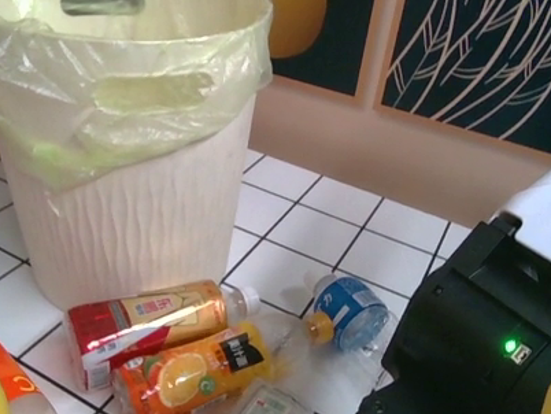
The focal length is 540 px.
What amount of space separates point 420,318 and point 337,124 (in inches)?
26.02

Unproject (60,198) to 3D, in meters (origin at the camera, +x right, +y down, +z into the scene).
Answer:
(-0.178, -0.007, 0.447)

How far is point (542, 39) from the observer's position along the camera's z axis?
68.2 centimetres

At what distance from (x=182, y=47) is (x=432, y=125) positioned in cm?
50.6

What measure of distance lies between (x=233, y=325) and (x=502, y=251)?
0.34 metres

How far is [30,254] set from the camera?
53.7 centimetres

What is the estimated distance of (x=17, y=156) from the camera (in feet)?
1.43

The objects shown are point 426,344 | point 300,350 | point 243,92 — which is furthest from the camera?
point 300,350

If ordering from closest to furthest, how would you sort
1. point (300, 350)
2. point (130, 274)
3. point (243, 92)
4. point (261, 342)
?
1. point (243, 92)
2. point (261, 342)
3. point (130, 274)
4. point (300, 350)

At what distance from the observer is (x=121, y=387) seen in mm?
434

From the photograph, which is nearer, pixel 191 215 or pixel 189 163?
pixel 189 163

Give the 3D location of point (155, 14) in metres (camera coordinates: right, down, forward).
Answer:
(-0.134, -0.215, 0.603)

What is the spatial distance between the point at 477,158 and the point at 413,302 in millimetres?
613

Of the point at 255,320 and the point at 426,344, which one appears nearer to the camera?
the point at 426,344

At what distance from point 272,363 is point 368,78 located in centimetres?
49.0

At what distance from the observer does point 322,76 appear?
0.84 meters

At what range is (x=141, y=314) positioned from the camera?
1.559ft

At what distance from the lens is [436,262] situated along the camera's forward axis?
69.4cm

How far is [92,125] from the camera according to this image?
0.39 metres

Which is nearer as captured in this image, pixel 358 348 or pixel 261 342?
pixel 261 342

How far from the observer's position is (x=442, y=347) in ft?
0.72

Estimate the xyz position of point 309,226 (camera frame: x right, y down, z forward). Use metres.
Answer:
(0.045, 0.026, 0.725)

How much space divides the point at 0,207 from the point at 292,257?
1.230ft
